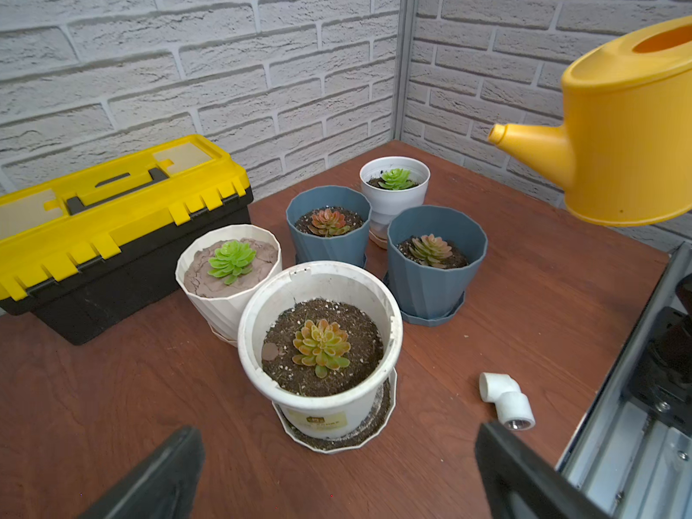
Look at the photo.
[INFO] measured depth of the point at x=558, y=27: 59.9 centimeters
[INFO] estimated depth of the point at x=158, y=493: 7.1 centimeters
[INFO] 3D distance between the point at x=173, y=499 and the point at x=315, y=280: 28.8 centimeters
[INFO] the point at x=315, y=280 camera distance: 36.3 centimeters
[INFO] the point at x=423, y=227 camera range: 48.6 centimeters
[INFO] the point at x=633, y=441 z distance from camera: 34.4 centimeters
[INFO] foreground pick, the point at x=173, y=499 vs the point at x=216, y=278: the point at x=173, y=499
